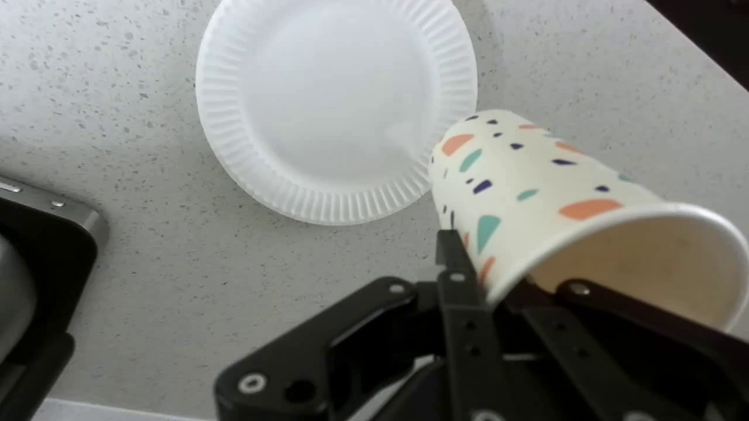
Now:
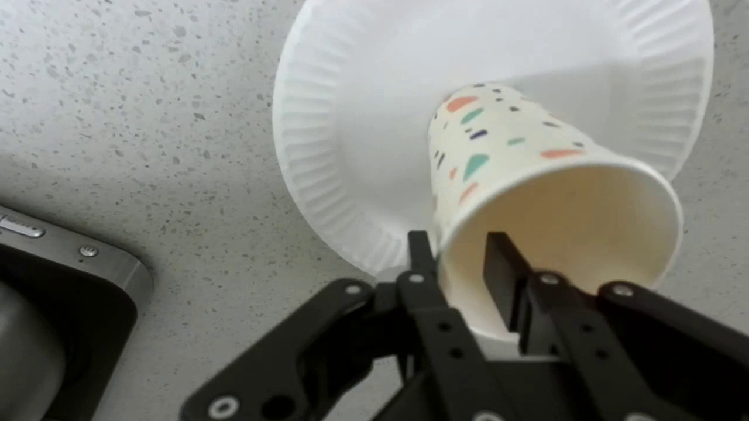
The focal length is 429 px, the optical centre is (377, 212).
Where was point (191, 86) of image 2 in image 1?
[137, 73]
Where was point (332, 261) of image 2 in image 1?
[250, 208]
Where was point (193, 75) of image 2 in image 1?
[138, 65]
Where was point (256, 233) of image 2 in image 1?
[190, 187]
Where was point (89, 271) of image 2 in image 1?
[64, 216]
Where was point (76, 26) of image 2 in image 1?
[54, 32]
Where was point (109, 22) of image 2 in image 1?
[77, 30]
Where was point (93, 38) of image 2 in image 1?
[66, 41]
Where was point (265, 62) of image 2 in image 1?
[190, 56]
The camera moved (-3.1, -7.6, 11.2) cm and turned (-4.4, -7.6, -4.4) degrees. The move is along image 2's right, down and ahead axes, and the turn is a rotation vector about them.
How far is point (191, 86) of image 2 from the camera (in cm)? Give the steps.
Same point in image 1: (137, 73)
Lens distortion: small
Without the rotation = (137, 73) rotated by (4.4, 7.6, 4.4) degrees = (213, 30)
Disparity in y = 30 - 86 = -56 px
Pixels from centre = 30 - 212 = -182 px
Depth = (focal length * move down - pixels from centre * move ahead) / disparity = (429 * (-7.6) - (-182) * 11.2) / (-56) = (-3260.4 - (-2038.4)) / (-56) = -1222 / (-56) = 21.8 cm
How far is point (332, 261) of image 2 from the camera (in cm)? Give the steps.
Same point in image 1: (250, 208)
Lens distortion: small
Without the rotation = (250, 208) rotated by (4.4, 7.6, 4.4) degrees = (311, 168)
Disparity in y = 168 - 261 = -93 px
Pixels from centre = 168 - 212 = -44 px
Depth = (focal length * move down - pixels from centre * move ahead) / disparity = (429 * (-7.6) - (-44) * 11.2) / (-93) = (-3260.4 - (-492.8)) / (-93) = -2767.6 / (-93) = 29.8 cm
